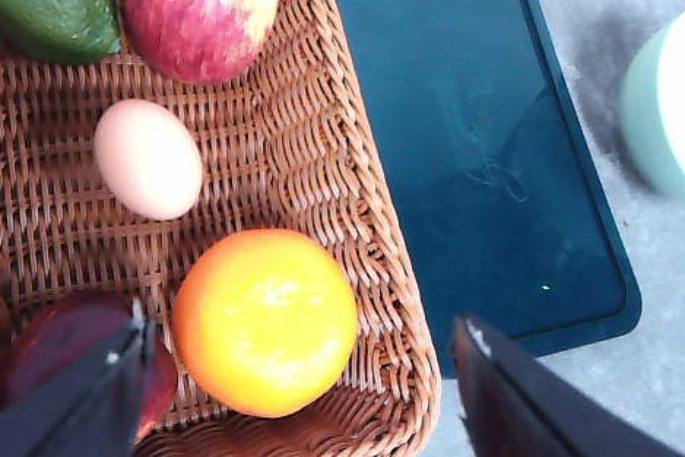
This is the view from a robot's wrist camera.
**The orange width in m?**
0.074

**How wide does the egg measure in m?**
0.056

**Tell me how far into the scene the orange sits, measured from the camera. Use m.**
0.261

